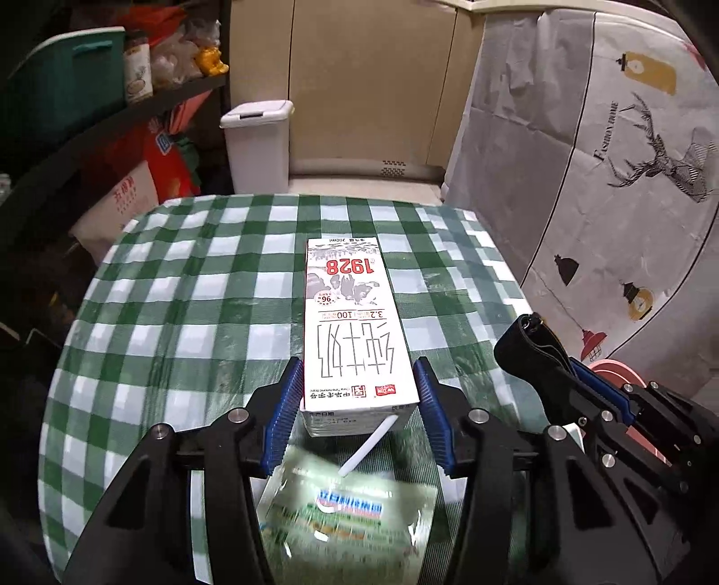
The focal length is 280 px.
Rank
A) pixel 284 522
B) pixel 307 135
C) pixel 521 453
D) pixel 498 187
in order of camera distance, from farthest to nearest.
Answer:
1. pixel 307 135
2. pixel 498 187
3. pixel 284 522
4. pixel 521 453

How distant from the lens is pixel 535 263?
1.782 ft

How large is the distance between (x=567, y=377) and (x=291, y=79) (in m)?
1.03

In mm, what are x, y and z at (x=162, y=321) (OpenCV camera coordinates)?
(-170, 24, 193)

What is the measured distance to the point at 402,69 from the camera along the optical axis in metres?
0.72

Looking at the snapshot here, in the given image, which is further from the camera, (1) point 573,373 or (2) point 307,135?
(2) point 307,135

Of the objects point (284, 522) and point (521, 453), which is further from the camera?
point (284, 522)

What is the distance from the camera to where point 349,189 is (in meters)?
1.00

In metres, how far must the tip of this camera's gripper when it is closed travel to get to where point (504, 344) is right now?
0.08

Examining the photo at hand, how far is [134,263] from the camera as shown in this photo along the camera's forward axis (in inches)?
9.12

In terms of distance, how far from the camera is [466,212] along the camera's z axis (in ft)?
1.20

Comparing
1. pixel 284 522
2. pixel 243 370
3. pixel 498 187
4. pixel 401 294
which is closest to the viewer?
pixel 284 522

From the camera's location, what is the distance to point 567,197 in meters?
0.41

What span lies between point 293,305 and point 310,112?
2.906ft

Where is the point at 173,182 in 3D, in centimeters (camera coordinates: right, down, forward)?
(-45.8, -27.3, 52.6)

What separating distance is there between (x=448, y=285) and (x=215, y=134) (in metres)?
0.94

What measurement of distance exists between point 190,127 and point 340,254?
0.91 m

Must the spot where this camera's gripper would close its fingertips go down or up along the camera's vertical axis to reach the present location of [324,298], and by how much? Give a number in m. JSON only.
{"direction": "up", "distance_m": 0.032}

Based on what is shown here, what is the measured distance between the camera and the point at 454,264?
277 millimetres

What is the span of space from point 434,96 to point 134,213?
3.281 feet

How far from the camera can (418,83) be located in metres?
0.76

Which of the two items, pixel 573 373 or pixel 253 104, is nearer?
pixel 573 373

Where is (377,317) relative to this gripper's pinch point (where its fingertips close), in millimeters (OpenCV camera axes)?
(9, -23, 5)

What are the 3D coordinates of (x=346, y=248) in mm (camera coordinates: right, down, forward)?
(-9, -28, 174)

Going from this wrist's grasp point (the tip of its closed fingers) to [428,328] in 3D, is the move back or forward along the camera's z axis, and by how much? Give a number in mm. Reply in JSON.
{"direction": "forward", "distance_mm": 90}

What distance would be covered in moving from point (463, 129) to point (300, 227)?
0.81 metres

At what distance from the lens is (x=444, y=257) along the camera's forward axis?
283 mm
